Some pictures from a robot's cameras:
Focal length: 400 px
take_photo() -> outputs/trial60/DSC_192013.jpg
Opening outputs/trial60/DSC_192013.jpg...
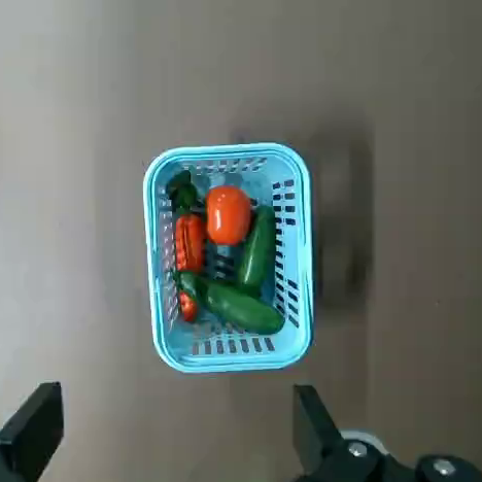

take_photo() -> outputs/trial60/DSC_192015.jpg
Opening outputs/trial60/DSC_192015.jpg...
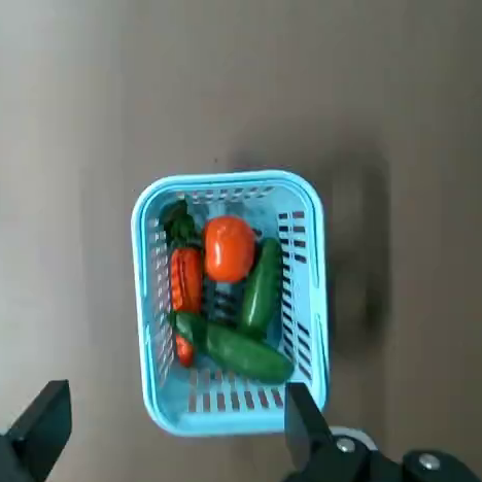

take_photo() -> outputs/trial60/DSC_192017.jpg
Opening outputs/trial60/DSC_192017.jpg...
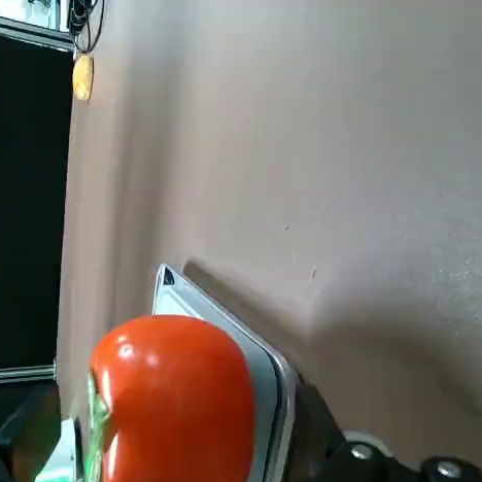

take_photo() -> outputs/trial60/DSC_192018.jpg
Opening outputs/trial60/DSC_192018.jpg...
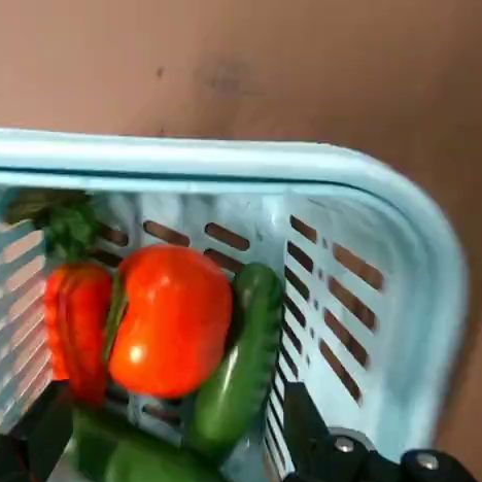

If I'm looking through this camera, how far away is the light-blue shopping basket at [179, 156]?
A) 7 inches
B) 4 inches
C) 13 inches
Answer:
B
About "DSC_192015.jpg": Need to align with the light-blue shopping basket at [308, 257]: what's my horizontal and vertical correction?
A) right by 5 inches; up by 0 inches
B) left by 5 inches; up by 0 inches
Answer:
A
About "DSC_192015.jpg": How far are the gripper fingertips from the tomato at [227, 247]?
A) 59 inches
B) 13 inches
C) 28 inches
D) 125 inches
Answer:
B
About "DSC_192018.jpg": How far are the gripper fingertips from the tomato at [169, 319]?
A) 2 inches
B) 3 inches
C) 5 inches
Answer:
A
